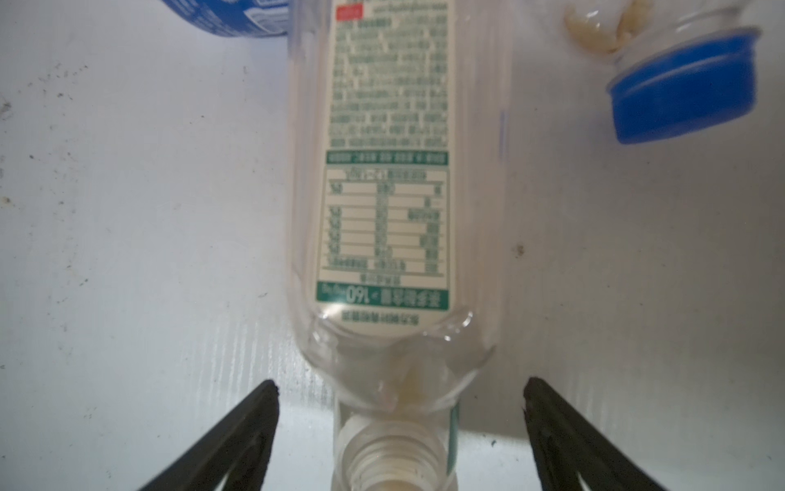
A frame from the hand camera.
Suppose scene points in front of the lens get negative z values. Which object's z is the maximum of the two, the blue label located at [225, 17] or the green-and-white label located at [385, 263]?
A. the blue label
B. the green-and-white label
B

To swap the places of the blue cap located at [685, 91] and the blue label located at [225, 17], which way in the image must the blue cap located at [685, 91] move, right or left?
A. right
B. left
B

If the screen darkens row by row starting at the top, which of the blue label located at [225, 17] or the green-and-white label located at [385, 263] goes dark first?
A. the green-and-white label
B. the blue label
B

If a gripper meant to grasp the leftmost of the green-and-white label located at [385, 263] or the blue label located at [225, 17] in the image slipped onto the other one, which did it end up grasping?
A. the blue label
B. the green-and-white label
B

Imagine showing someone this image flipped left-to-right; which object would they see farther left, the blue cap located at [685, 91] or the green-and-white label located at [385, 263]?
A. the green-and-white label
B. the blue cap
B

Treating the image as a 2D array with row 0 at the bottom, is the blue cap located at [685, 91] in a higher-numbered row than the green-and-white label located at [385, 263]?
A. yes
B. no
A

